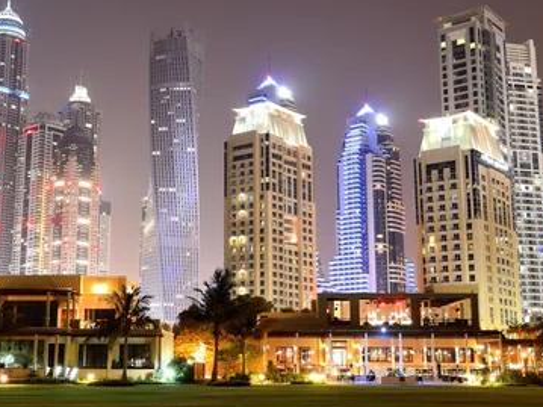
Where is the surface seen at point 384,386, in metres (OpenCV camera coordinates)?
(10.18, 16.51, 75.96)

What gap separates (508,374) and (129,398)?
47129mm

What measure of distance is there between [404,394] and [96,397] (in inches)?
798

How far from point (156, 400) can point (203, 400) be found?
2.46m

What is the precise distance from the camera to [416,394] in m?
55.0

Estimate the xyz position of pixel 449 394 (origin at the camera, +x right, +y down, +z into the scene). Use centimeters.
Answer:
(1156, 1240, 5506)

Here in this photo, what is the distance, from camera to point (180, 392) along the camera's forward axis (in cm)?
5561

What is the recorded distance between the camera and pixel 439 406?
37319 mm

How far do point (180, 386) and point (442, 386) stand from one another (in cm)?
2353

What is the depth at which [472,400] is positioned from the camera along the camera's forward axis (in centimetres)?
4477

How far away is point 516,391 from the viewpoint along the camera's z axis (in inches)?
2483

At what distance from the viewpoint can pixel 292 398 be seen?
45.4 metres

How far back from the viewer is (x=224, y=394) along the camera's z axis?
5314 centimetres

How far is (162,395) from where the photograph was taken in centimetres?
4999

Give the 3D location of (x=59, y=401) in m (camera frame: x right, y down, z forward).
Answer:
(-10.59, 9.91, 41.04)

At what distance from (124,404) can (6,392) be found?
2036 centimetres

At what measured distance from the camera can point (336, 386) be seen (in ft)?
241
